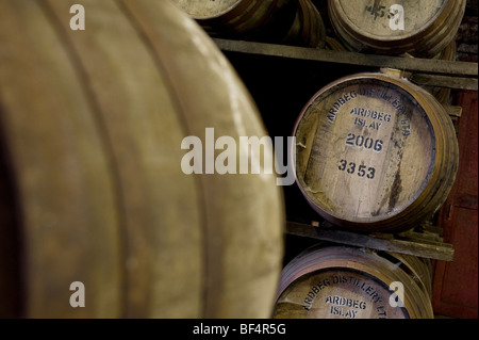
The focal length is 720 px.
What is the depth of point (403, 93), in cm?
271.1
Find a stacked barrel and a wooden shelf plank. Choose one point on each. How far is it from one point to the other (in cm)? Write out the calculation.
Stacked barrel: pixel (375, 152), depth ≈ 273.6 cm
Wooden shelf plank: pixel (374, 242), depth ≈ 278.2 cm
Gap in the image plane ≈ 34.6 cm
Depth gap = 278.2 - 273.6 = 4.6 cm
Total distance = sqrt(gap in the image plane^2 + depth gap^2) = sqrt(34.6^2 + 4.6^2) = 34.9 cm
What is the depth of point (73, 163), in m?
1.381
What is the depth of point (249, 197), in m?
1.524
